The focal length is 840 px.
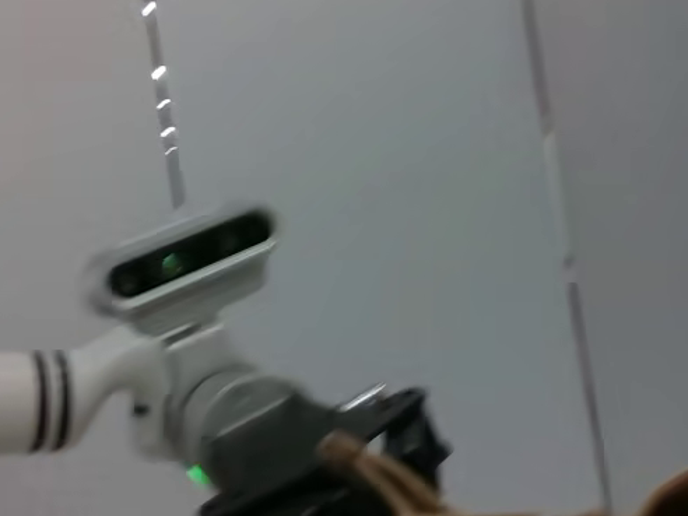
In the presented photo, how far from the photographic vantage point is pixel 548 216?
1.00 m

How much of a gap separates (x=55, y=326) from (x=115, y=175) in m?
0.16

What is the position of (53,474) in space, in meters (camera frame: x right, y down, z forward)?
(-0.281, 0.211, 0.853)

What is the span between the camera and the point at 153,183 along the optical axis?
0.86 meters

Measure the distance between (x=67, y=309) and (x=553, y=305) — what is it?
0.54 meters

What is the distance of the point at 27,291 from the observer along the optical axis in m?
0.82

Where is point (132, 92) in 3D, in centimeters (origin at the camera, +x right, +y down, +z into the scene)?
(-21.1, -16.6, 86.2)

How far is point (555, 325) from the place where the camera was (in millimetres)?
1002

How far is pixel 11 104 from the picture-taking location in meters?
0.82

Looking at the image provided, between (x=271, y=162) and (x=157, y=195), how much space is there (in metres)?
0.12

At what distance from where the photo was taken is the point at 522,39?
1003 mm

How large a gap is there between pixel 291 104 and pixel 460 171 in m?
0.21

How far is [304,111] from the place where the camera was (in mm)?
916

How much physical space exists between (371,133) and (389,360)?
25.2cm

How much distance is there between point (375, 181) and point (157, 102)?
244mm

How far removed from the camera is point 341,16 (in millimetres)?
945

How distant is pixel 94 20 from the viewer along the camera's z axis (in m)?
0.87

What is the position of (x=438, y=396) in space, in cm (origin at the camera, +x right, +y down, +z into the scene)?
(10.6, 15.6, 95.4)
